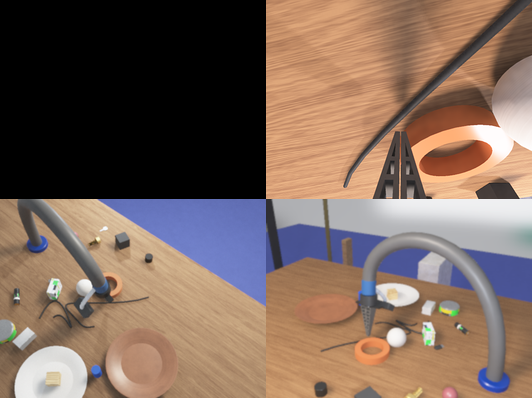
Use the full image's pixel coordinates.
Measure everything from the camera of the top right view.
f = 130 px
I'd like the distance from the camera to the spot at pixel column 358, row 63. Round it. Approx. 9 cm.
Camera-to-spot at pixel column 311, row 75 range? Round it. Approx. 9 cm.
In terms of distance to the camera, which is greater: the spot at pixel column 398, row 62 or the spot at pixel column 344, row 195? The spot at pixel column 344, row 195.
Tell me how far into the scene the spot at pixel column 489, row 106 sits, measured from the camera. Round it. Approx. 13 cm.
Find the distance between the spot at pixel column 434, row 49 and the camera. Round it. Approx. 9 cm.
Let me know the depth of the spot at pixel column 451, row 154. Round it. Approx. 18 cm.
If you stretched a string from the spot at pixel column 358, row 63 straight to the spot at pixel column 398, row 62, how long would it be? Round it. Approx. 3 cm.
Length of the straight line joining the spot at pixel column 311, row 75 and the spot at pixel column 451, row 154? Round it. Approx. 18 cm.
